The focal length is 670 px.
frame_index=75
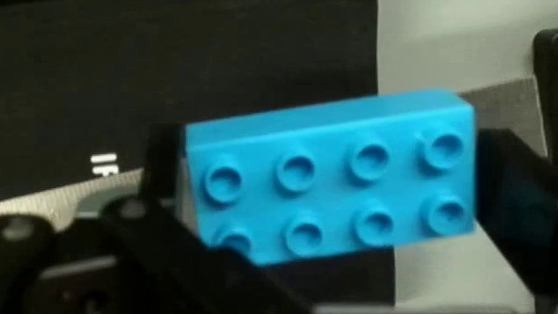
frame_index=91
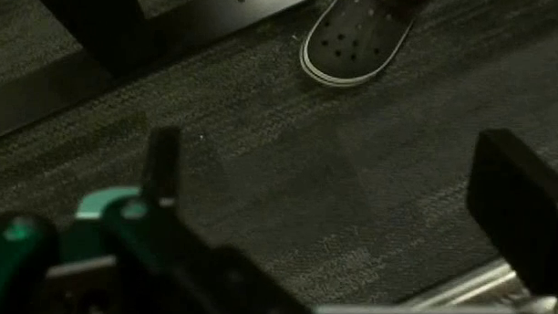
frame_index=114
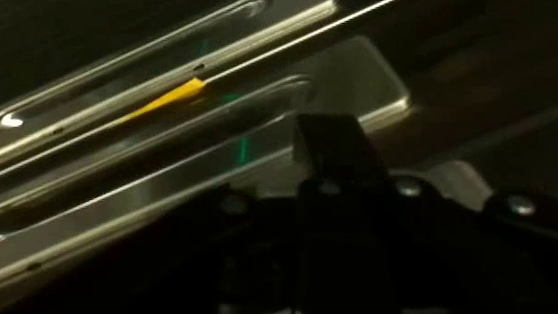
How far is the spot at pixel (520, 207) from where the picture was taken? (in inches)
5.0
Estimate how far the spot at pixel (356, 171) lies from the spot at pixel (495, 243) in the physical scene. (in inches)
1.5
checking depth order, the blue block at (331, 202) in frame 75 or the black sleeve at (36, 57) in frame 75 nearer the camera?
blue block
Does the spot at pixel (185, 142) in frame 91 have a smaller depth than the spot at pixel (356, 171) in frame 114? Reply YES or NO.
NO
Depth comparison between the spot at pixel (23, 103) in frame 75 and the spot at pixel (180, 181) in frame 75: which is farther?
spot at pixel (23, 103) in frame 75
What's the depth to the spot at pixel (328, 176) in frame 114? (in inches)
5.3
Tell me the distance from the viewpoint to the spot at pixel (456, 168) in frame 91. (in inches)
42.7
